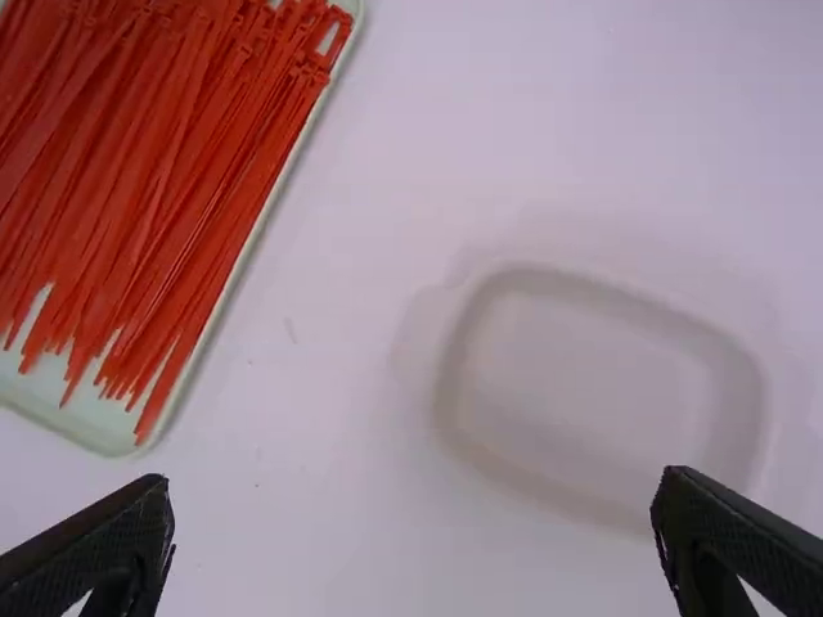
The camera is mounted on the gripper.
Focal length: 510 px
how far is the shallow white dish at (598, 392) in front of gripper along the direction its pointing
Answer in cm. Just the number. 19.7
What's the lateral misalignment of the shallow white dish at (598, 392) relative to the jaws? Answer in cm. right 11.7
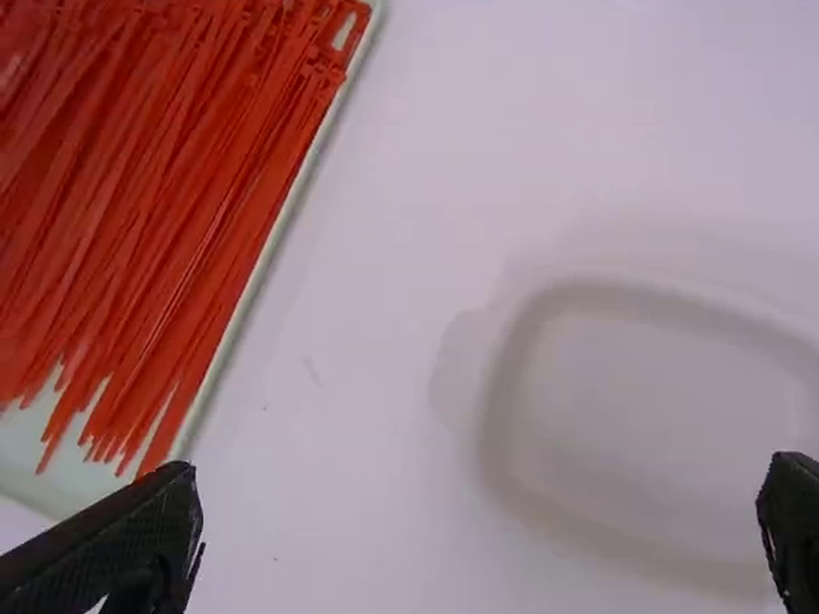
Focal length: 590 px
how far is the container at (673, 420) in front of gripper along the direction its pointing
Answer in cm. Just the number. 17.9
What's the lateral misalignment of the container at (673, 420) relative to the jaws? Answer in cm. right 10.2
